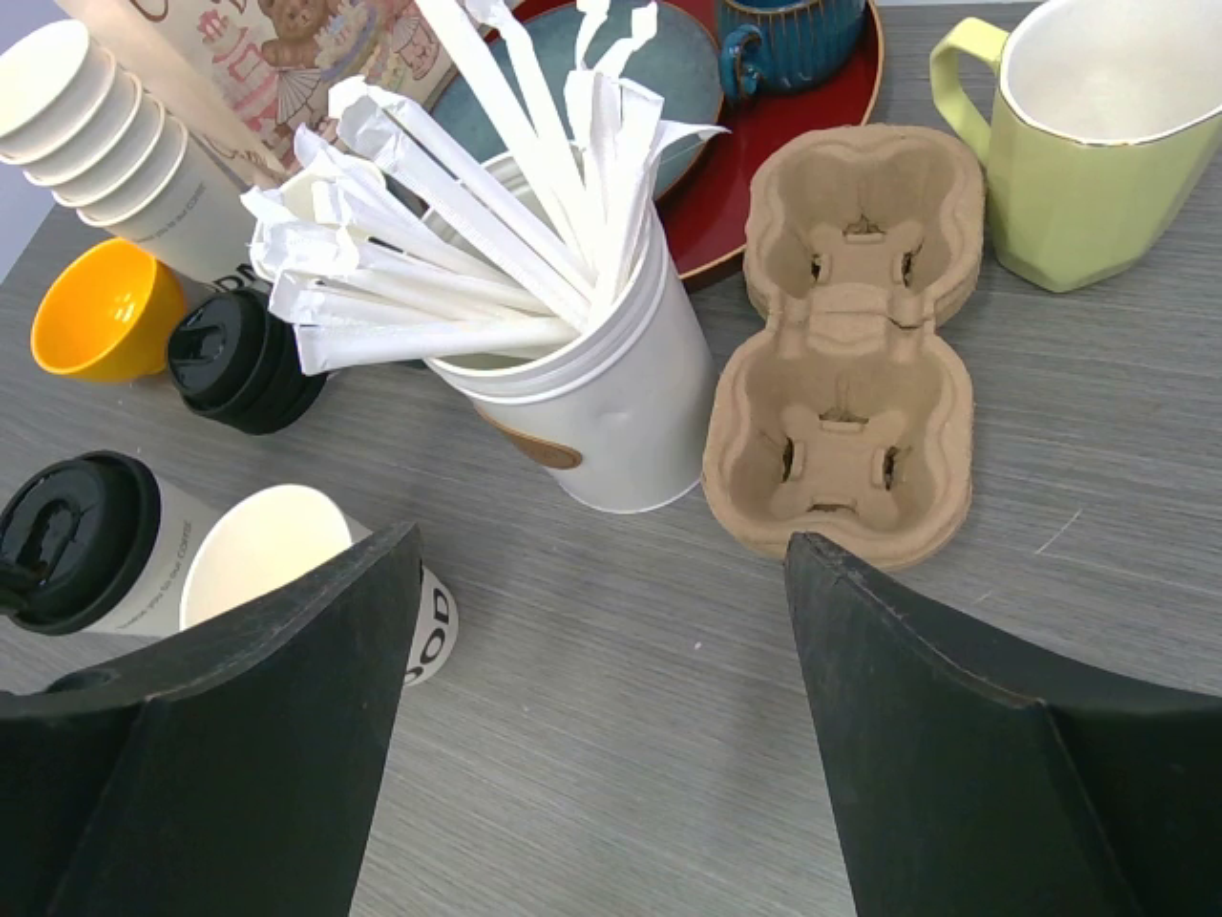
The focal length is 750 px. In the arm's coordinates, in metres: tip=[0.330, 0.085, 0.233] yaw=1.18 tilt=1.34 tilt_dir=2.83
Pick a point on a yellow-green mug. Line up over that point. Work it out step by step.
Yellow-green mug: at (1096, 148)
Going straight down, the gripper lands at: (758, 700)
Error right in the image ≈ 0.153 m
Error up in the image ≈ 0.169 m
Image right, in the arm's axes = (cos(yaw), sin(yaw)) = (cos(1.18), sin(1.18)) = (0.381, 0.925)
Image up, in the arm's axes = (-sin(yaw), cos(yaw)) = (-0.925, 0.381)
Move = error right × image right + error up × image up = 0.153 × (0.381, 0.925) + 0.169 × (-0.925, 0.381) = (-0.098, 0.206) m
New position = tip + move = (0.330, 0.085) + (-0.098, 0.206) = (0.232, 0.291) m
Length of the move = √((-0.098)² + 0.206²) = 0.228 m
Lined up before moving (within 0.02 m)? 0.228 ≥ 0.02, so no
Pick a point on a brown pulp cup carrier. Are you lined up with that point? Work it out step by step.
Brown pulp cup carrier: at (842, 409)
Going straight down, the gripper lands at: (758, 700)
Error right in the image ≈ 0.053 m
Error up in the image ≈ 0.123 m
Image right, in the arm's axes = (cos(yaw), sin(yaw)) = (cos(1.18), sin(1.18)) = (0.381, 0.925)
Image up, in the arm's axes = (-sin(yaw), cos(yaw)) = (-0.925, 0.381)
Move = error right × image right + error up × image up = 0.053 × (0.381, 0.925) + 0.123 × (-0.925, 0.381) = (-0.094, 0.096) m
New position = tip + move = (0.330, 0.085) + (-0.094, 0.096) = (0.236, 0.181) m
Length of the move = √((-0.094)² + 0.096²) = 0.134 m
Lined up (within 0.02 m)? 0.134 ≥ 0.02, so no
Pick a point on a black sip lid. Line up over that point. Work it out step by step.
Black sip lid: at (79, 530)
Going straight down, the gripper lands at: (758, 700)
Error right in the image ≈ -0.279 m
Error up in the image ≈ 0.067 m
Image right, in the arm's axes = (cos(yaw), sin(yaw)) = (cos(1.18), sin(1.18)) = (0.381, 0.925)
Image up, in the arm's axes = (-sin(yaw), cos(yaw)) = (-0.925, 0.381)
Move = error right × image right + error up × image up = -0.279 × (0.381, 0.925) + 0.067 × (-0.925, 0.381) = (-0.168, -0.233) m
New position = tip + move = (0.330, 0.085) + (-0.168, -0.233) = (0.162, -0.148) m
Length of the move = √((-0.168)² + (-0.233)²) = 0.287 m
Lined up before moving (within 0.02 m)? 0.287 ≥ 0.02, so no
